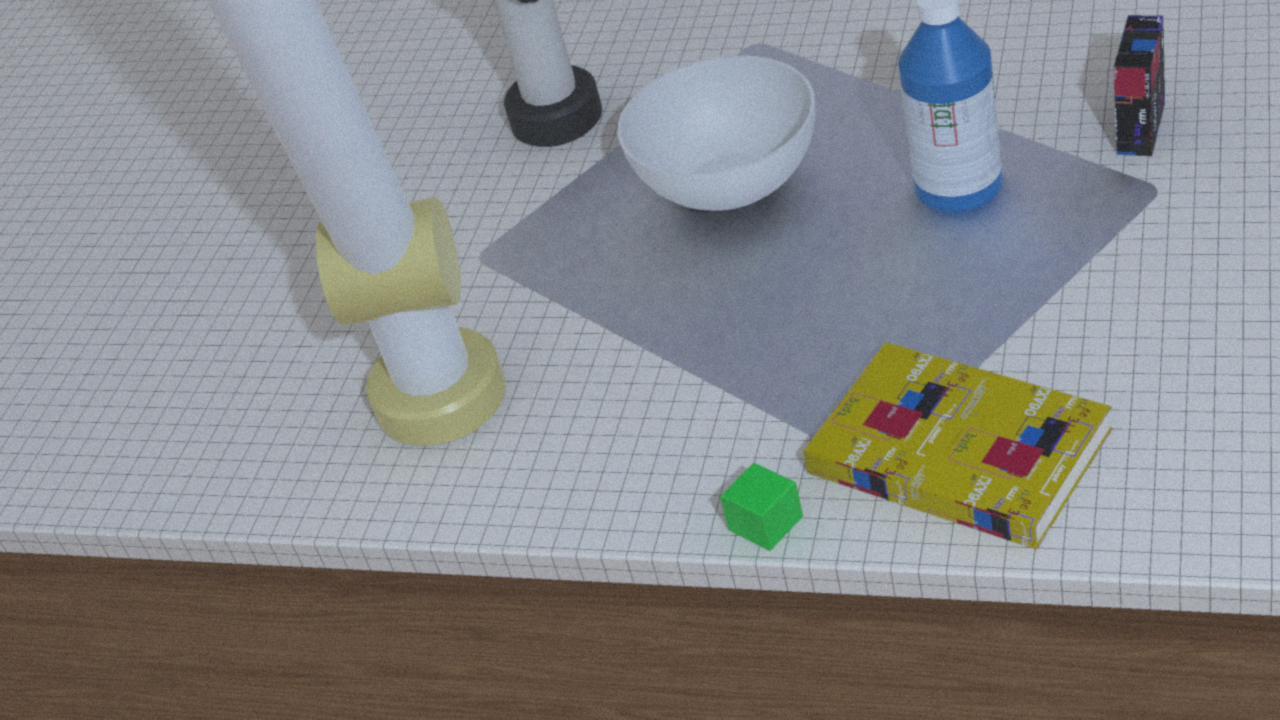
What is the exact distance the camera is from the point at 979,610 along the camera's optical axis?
198.7 cm

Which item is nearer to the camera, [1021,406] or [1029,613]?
[1021,406]

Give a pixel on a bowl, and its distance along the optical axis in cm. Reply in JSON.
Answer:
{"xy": [719, 130], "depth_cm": 160.2}

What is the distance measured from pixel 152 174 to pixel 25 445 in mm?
352

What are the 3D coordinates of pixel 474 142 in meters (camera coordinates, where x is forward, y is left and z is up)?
(1.691, 0.148, 0.195)

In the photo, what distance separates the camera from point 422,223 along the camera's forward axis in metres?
1.314

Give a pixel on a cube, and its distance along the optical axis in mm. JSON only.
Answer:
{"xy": [761, 506], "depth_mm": 1247}

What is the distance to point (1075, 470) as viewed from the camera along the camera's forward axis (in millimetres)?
1247

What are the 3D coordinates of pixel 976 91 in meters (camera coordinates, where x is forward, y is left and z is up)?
(1.414, -0.252, 0.201)

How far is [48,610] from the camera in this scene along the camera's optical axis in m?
2.269

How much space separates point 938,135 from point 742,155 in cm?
20.6

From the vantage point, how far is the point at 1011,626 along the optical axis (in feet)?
6.441

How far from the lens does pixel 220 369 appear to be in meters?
1.527

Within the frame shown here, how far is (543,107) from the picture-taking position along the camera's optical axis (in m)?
1.646

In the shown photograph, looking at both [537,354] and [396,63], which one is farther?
[396,63]

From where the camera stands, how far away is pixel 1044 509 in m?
1.214

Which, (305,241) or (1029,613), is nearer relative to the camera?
(305,241)

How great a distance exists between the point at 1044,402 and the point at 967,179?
247 mm

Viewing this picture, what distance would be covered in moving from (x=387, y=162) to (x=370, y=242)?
0.058 m
